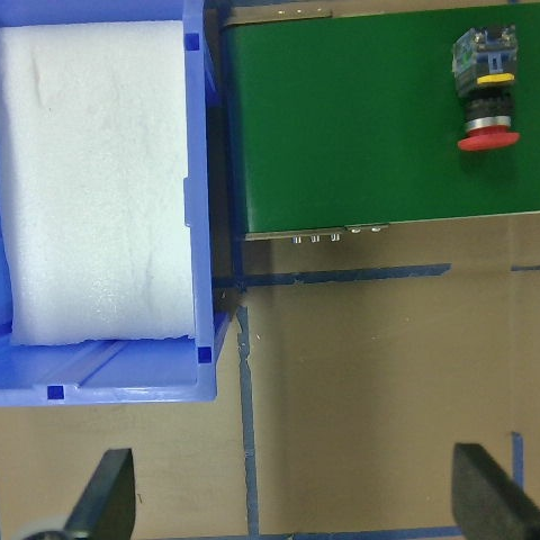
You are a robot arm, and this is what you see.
<question>Euclidean distance, fingertips → the red-capped button (millimeters)? Number only.</question>
<answer>306</answer>
